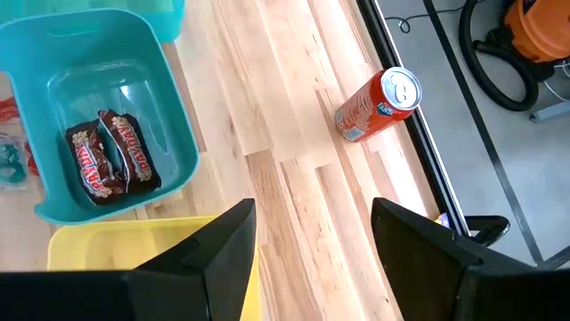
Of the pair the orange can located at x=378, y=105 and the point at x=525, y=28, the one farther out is the point at x=525, y=28.
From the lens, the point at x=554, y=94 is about 2.0 m away.
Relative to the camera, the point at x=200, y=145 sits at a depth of 0.4 m.
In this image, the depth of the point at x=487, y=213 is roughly 1.6 m.
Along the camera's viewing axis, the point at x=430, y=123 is 1.7 m out.
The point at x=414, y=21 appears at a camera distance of 1.8 m.
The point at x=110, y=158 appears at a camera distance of 0.3 m.
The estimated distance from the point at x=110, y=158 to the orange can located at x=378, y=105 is 0.3 m.
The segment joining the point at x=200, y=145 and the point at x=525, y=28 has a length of 2.3 m.
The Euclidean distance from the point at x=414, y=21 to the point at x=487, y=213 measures 1.2 m.
